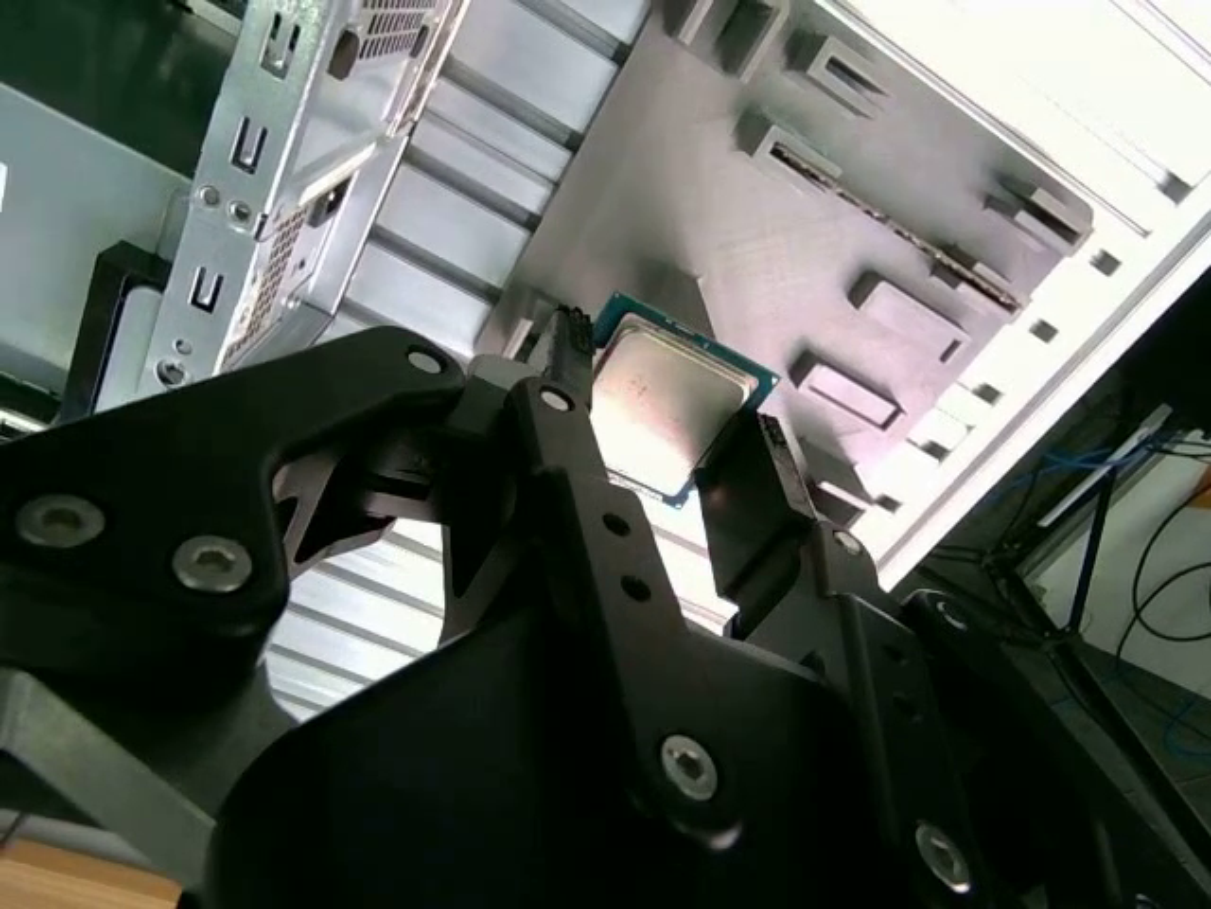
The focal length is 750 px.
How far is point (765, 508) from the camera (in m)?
0.14
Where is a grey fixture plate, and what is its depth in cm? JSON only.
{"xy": [663, 190], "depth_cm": 32.8}
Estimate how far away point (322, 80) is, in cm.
16.2
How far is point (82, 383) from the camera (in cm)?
19.3
